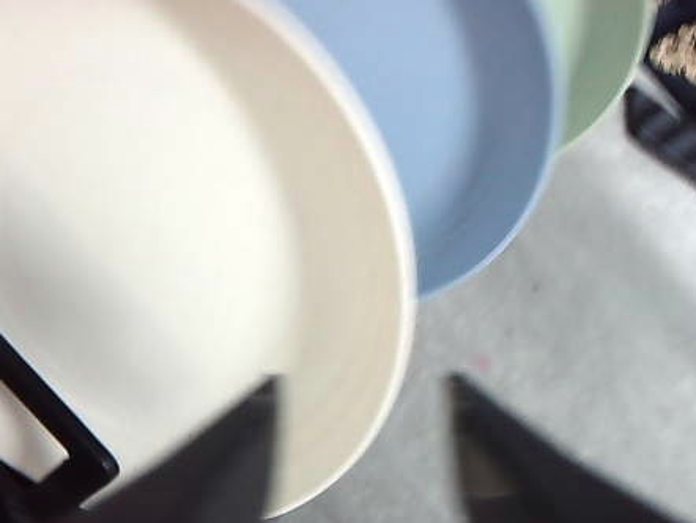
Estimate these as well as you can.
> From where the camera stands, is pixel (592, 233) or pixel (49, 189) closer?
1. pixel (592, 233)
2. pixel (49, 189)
2. pixel (49, 189)
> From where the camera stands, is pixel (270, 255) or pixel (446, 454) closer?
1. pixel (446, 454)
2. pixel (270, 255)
2. pixel (270, 255)
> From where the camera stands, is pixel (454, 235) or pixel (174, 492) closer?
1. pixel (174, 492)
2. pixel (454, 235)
1. pixel (174, 492)
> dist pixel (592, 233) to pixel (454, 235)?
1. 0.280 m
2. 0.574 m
1. 0.280 m
